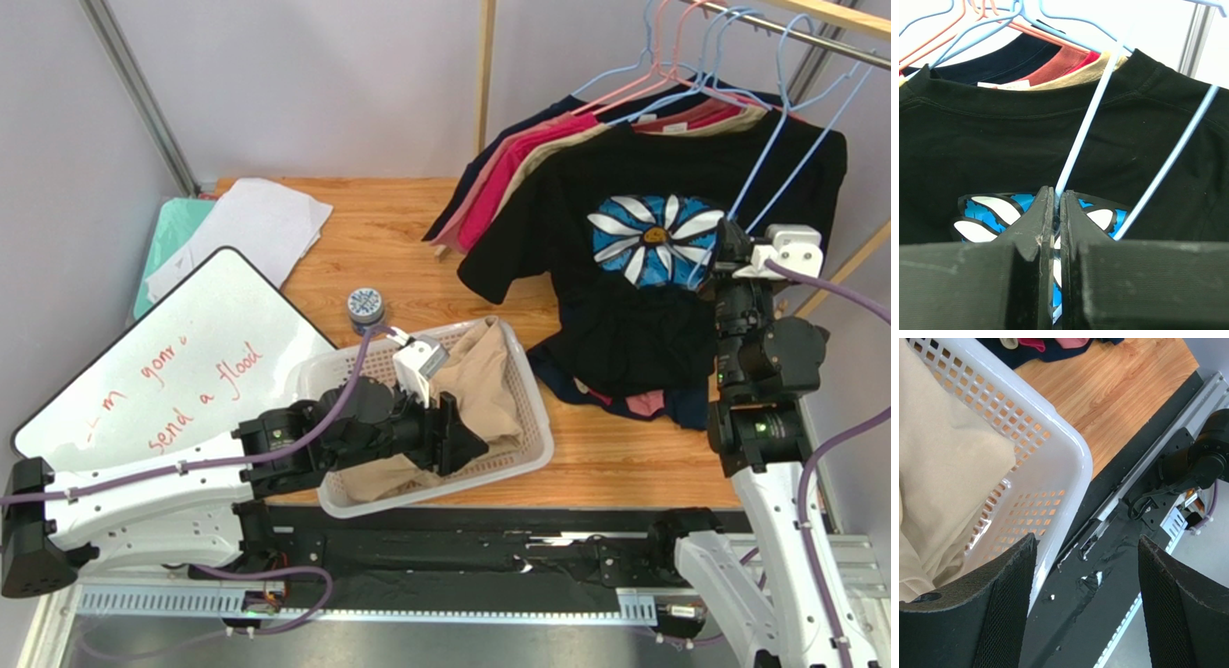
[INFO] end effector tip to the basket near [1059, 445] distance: 6.1in
